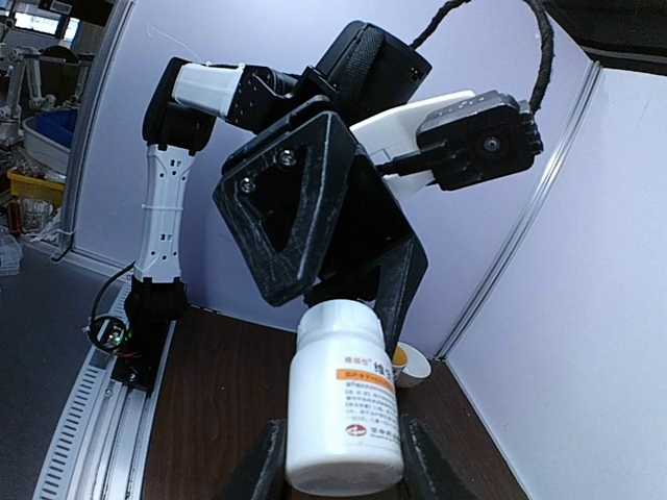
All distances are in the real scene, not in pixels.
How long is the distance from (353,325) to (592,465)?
721mm

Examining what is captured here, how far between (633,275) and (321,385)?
747 millimetres

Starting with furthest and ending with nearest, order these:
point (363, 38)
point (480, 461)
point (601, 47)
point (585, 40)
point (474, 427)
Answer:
point (585, 40)
point (601, 47)
point (474, 427)
point (480, 461)
point (363, 38)

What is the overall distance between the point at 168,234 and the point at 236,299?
12.84 inches

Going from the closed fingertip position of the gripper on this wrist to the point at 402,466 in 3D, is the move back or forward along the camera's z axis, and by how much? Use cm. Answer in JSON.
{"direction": "back", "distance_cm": 1.8}

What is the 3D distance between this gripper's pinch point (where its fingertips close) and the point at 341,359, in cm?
2.4

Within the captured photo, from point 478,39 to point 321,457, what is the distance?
79.7 centimetres

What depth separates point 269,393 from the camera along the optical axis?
0.572m

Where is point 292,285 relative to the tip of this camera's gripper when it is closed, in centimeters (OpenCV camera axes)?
(-1.5, -4.3, 0.9)

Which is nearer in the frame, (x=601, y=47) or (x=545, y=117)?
(x=545, y=117)

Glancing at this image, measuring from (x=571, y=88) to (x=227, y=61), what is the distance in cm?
82.4

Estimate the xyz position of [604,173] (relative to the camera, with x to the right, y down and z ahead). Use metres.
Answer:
(0.624, -0.173, 0.653)

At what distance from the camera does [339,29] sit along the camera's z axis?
0.570 metres

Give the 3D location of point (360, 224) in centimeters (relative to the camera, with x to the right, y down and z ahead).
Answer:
(1.1, -1.1, 17.4)

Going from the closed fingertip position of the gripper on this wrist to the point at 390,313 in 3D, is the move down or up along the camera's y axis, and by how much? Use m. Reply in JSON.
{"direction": "up", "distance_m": 0.028}

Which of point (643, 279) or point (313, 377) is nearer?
point (313, 377)

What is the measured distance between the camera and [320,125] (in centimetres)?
13.3

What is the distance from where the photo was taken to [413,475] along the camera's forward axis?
0.225 ft

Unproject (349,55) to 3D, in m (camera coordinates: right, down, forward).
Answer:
(0.007, -0.127, 0.212)

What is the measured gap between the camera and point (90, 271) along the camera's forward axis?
1.974 ft

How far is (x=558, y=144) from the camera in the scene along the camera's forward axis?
77.8 centimetres

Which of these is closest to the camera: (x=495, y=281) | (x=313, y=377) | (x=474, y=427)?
(x=313, y=377)

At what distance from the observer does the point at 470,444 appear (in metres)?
0.644

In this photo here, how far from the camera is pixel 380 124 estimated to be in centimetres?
16.5

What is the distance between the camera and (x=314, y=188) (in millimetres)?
119

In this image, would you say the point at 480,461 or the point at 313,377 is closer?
the point at 313,377

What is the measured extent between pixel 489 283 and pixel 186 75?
0.854m
